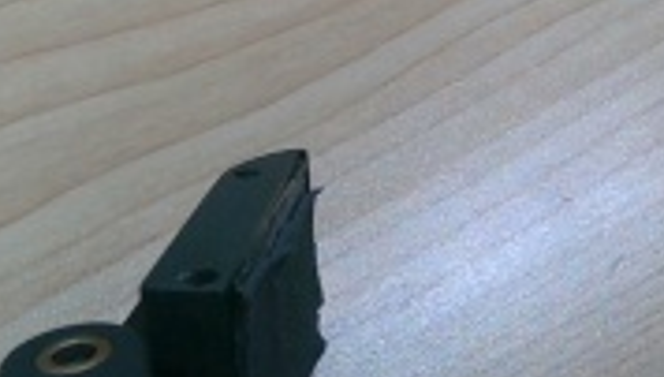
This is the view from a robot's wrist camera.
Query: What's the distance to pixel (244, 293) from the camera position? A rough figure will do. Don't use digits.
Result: Eight centimetres
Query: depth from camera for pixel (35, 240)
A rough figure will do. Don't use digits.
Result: Fourteen centimetres
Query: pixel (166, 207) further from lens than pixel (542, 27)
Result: No
